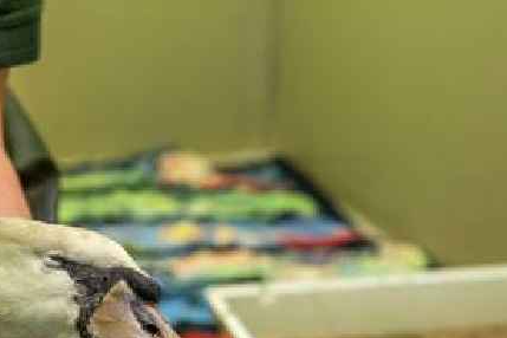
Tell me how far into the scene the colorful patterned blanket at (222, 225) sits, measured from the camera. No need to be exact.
Roughly 225 cm from the viewpoint.
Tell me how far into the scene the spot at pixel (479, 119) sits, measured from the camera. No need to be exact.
Roughly 199 cm from the viewpoint.
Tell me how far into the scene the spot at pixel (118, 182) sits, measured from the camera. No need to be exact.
Roughly 239 cm from the viewpoint.
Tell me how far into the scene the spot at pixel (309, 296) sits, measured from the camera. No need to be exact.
Roughly 175 cm from the viewpoint.
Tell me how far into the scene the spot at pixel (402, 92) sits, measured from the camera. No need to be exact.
Roughly 218 cm from the viewpoint.
